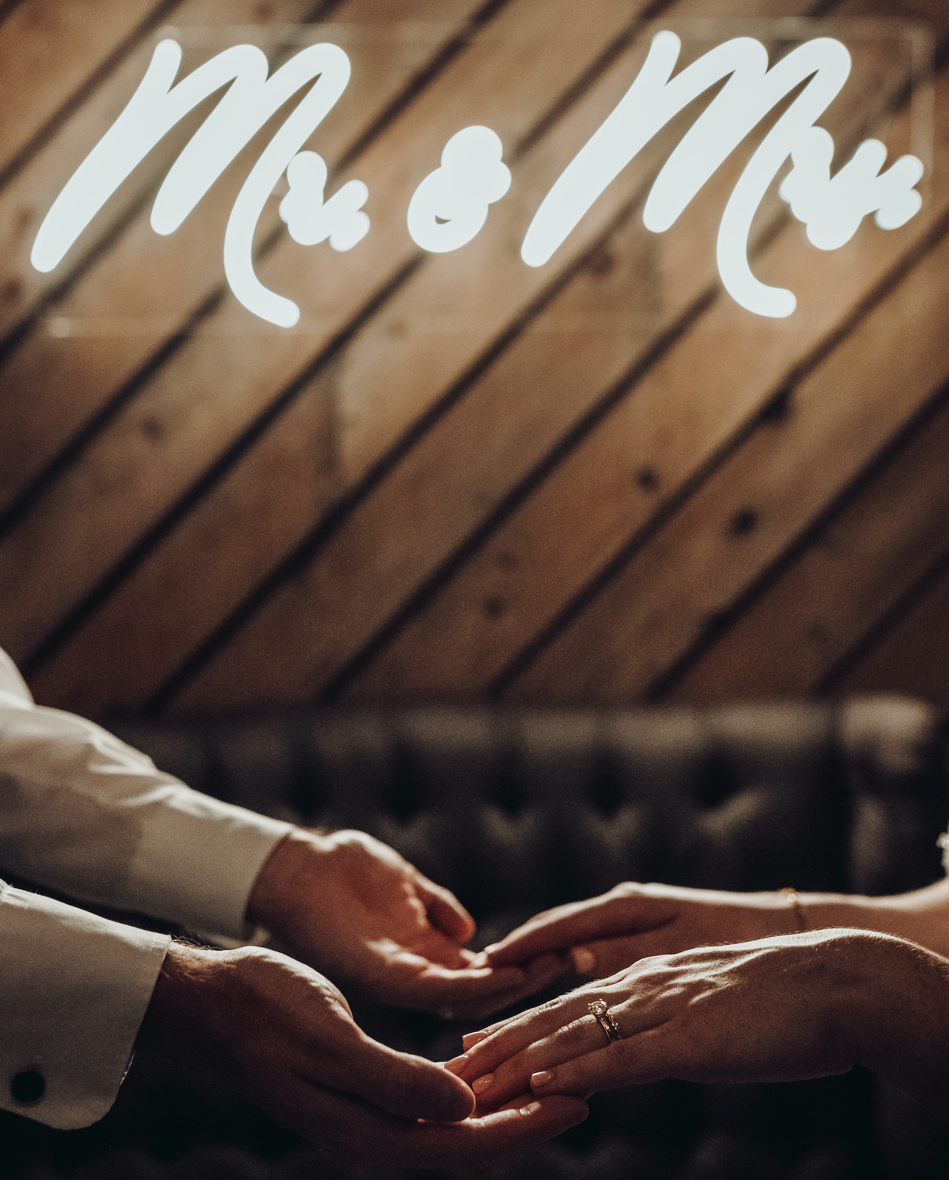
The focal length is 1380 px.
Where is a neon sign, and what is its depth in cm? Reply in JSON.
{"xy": [485, 166], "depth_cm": 136.6}
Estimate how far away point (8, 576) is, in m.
1.53
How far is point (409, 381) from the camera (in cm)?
153.4
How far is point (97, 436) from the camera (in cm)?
153.0
